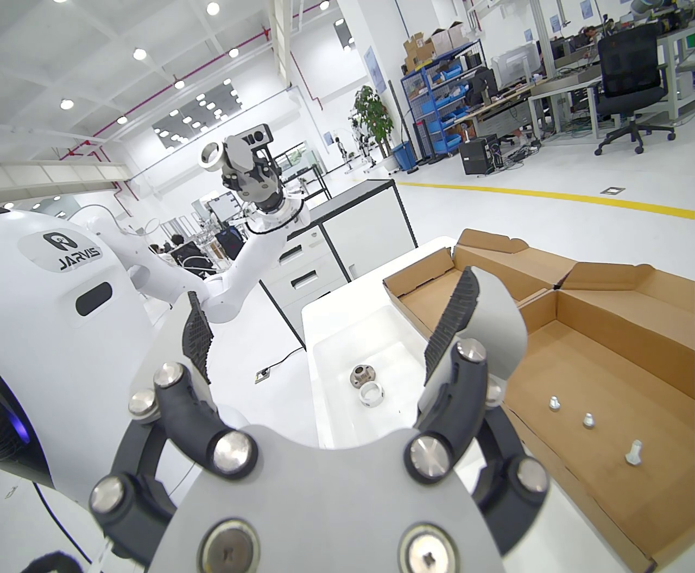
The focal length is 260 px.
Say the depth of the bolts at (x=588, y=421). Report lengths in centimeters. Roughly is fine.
31 cm.
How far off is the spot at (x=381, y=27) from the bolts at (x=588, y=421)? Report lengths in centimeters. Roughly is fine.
587 cm.
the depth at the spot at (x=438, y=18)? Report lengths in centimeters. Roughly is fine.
436 cm.
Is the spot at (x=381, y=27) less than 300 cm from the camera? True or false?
False.
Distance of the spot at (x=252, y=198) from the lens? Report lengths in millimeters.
482 mm.
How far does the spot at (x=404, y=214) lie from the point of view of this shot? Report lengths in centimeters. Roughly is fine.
119 cm.
